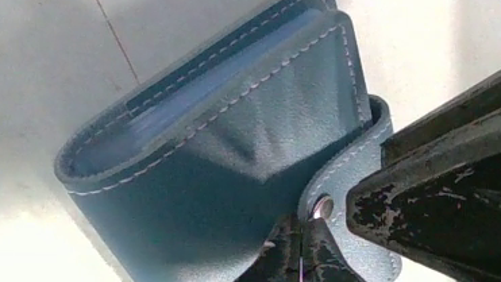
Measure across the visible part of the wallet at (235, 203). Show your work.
Real size ≈ 7.9 cm
Edges: (126, 272), (388, 108)
Apparent size = √((388 - 126)² + (272 - 108)²) = 309 px
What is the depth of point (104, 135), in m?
0.121
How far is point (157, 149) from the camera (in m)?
0.115
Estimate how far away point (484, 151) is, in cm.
10.6
